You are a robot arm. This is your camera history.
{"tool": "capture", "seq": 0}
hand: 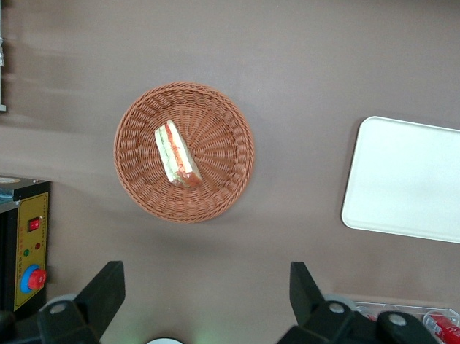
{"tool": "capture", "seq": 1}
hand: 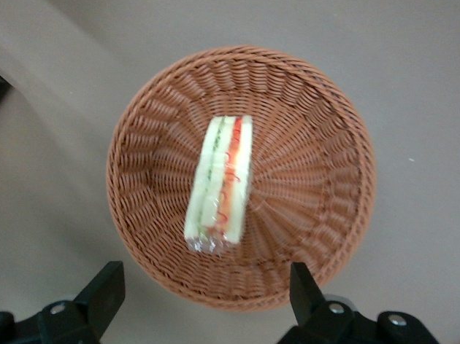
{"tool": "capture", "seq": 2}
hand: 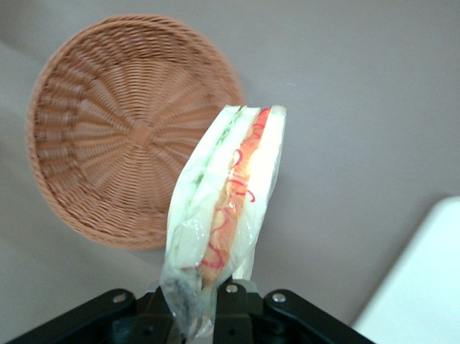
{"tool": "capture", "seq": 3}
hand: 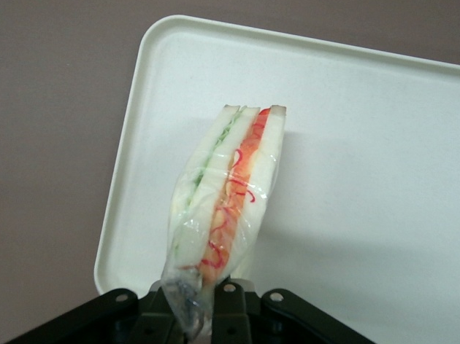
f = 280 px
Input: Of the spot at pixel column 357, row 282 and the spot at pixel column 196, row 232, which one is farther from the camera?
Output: The spot at pixel column 357, row 282.
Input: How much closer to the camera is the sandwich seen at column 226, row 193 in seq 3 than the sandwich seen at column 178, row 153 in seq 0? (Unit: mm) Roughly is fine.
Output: 408 mm.
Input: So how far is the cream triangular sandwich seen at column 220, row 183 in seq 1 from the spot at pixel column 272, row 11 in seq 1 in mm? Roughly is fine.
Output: 220 mm.
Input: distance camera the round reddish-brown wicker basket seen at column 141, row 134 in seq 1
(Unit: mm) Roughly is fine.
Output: 328 mm.
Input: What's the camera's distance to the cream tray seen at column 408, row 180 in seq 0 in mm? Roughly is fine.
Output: 667 mm.
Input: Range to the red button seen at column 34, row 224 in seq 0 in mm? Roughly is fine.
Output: 597 mm.
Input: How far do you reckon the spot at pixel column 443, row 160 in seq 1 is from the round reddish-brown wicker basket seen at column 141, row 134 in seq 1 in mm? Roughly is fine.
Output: 364 mm.
